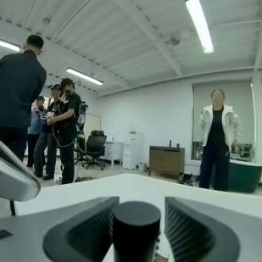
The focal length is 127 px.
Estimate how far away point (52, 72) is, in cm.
341.1
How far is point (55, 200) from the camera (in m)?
0.421
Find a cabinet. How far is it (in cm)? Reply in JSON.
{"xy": [168, 161], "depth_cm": 277.7}
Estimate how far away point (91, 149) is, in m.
3.419
